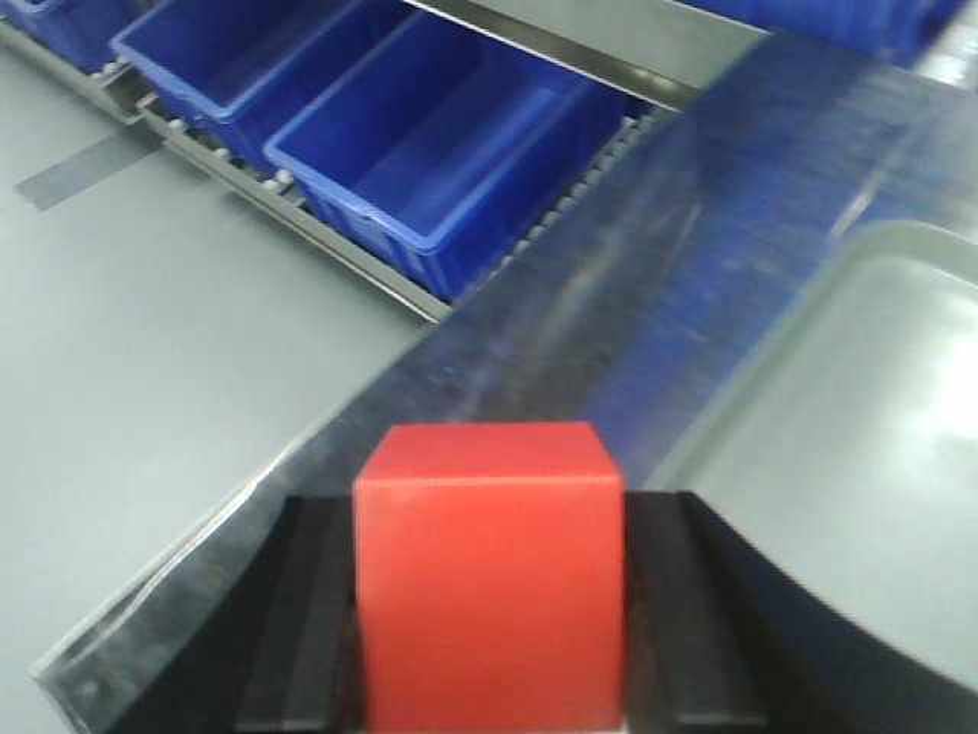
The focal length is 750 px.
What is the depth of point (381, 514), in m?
0.09
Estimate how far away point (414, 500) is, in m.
0.09
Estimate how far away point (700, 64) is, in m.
0.57
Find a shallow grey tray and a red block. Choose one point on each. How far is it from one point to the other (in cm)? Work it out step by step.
Shallow grey tray: at (833, 451), depth ≈ 33.3 cm
Red block: at (491, 554), depth ≈ 9.5 cm
Gap in the image plane ≈ 15.2 cm
Depth gap = 33.3 − 9.5 = 23.8 cm
Total distance = √(gap in the image plane² + depth gap²) = √(15.2² + 23.8²) = 28.2 cm
